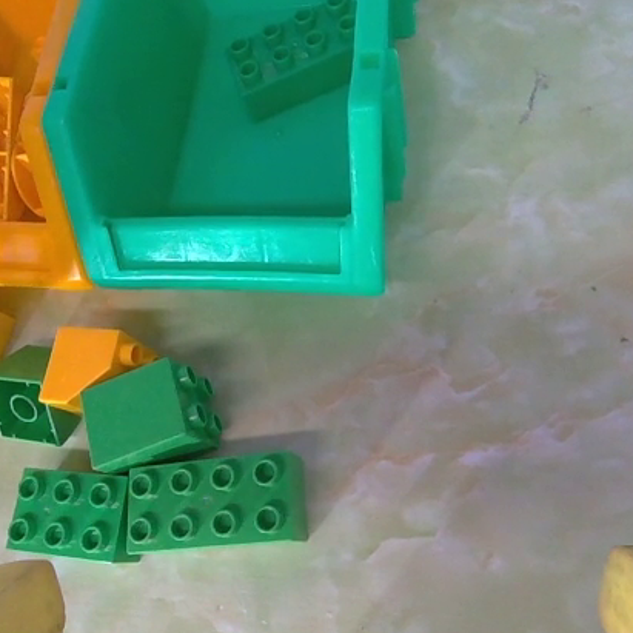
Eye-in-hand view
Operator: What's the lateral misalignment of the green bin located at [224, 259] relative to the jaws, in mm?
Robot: Just about 38 mm left.
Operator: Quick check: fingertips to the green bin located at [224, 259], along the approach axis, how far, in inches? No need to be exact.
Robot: About 6 in.
